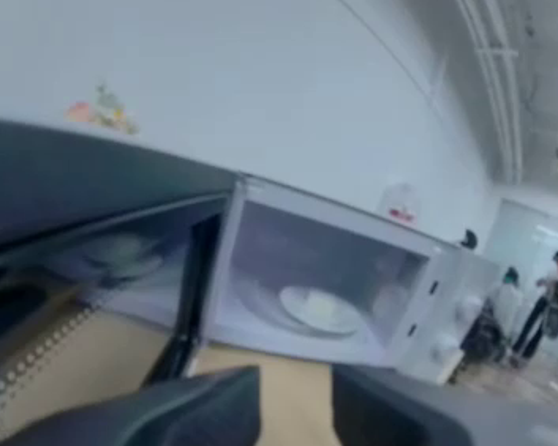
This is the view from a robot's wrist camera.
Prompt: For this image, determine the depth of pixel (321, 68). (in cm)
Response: Around 113.9 centimetres.

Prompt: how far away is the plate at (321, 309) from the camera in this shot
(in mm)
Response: It's 397 millimetres away.

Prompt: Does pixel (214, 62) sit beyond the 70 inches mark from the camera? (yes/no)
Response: no

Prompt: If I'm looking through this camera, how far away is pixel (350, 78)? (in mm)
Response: The depth is 1266 millimetres.

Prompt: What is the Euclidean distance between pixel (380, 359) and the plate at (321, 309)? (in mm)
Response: About 132 millimetres.

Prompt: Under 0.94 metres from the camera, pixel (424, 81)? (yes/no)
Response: no

